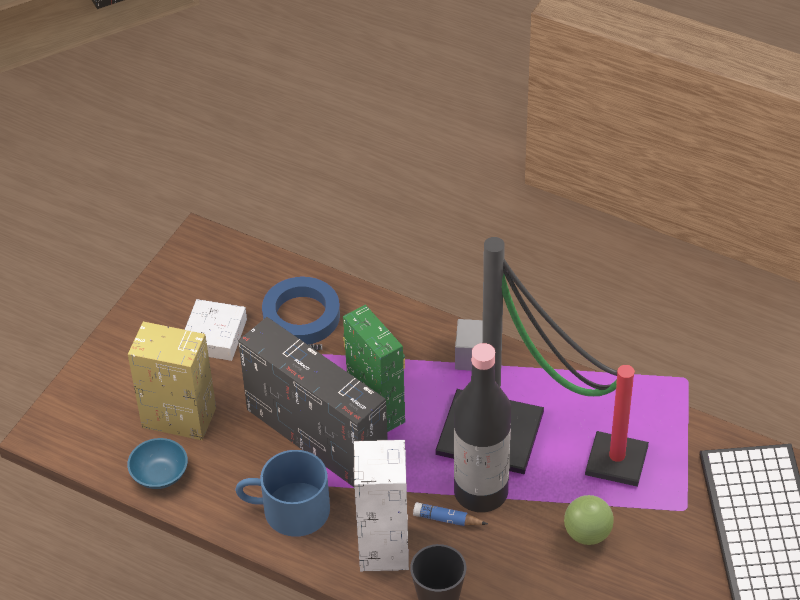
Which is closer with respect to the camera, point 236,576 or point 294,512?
point 294,512

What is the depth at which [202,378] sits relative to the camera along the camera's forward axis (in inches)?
109.31

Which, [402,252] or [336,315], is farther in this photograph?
[402,252]

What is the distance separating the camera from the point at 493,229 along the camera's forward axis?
4.271m

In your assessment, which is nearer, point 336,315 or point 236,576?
point 336,315

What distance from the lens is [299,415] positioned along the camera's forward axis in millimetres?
2759

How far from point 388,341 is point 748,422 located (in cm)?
139.4

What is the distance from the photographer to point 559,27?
3976 millimetres

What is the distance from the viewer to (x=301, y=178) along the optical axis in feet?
14.383

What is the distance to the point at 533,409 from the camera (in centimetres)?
284.1

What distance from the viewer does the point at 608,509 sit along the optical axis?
8.784 ft

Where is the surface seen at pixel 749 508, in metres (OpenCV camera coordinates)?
(0.478, 0.285, 2.719)

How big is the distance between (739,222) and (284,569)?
5.709 ft

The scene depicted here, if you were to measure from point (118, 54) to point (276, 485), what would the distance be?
2132mm

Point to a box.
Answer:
[218,326]

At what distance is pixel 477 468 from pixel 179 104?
208.7cm

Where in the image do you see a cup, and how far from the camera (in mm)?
[438, 572], 2646 mm

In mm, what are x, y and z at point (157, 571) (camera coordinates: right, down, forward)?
(-453, 507, 3715)

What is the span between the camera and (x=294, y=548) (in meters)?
2.712
